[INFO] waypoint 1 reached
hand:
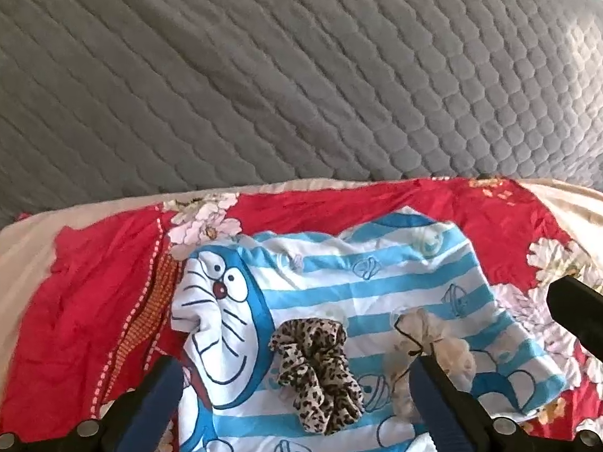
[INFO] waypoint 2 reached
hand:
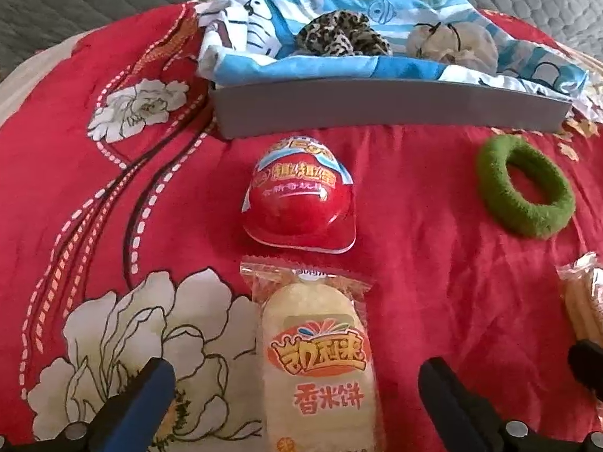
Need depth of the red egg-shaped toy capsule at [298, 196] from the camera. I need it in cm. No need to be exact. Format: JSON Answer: {"value_cm": 13}
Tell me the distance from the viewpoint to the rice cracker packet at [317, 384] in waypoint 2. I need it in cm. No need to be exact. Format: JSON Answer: {"value_cm": 10}
